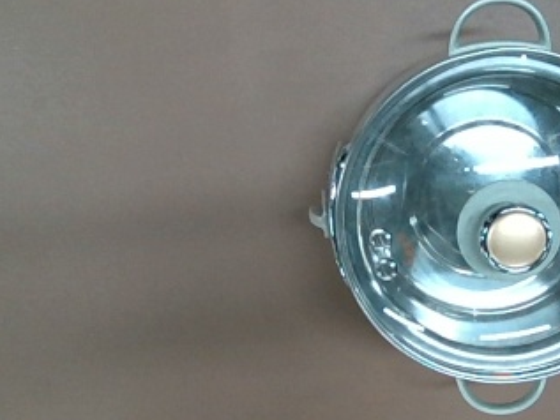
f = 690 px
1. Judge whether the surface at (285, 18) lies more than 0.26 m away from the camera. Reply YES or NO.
YES
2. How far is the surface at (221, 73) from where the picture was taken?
The surface at (221, 73) lies at roughly 0.613 m from the camera.
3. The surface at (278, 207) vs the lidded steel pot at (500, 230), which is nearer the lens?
For the surface at (278, 207) versus the lidded steel pot at (500, 230), closer to the camera is the lidded steel pot at (500, 230).
